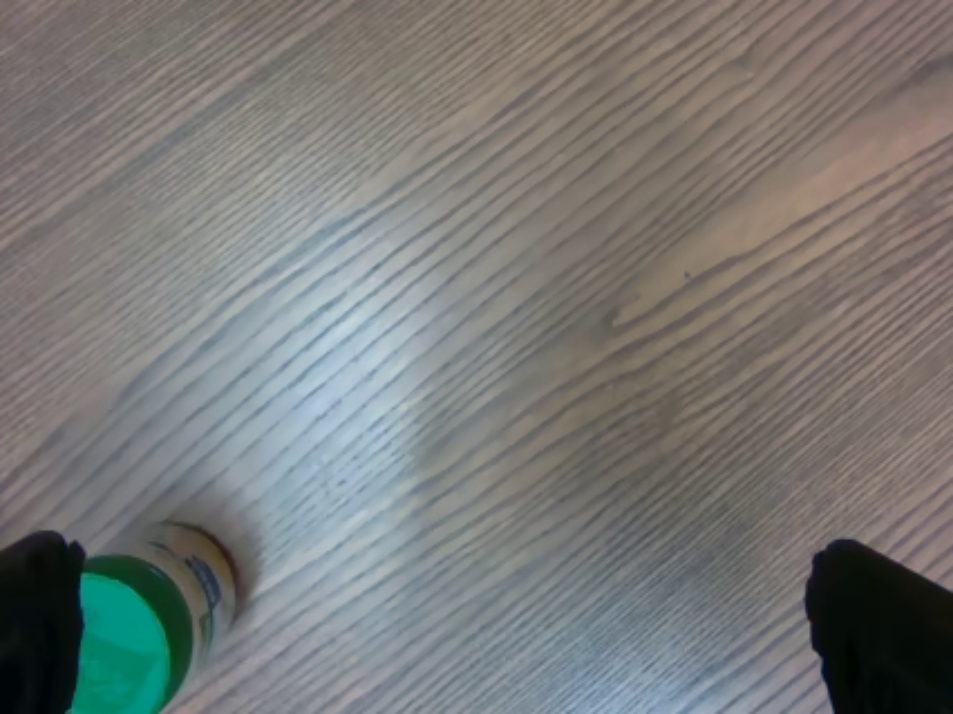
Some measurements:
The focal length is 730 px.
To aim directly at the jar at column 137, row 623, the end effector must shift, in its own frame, down.
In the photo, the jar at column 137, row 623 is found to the left of the gripper.
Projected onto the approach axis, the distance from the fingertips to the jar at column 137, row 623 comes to 0.12 m.
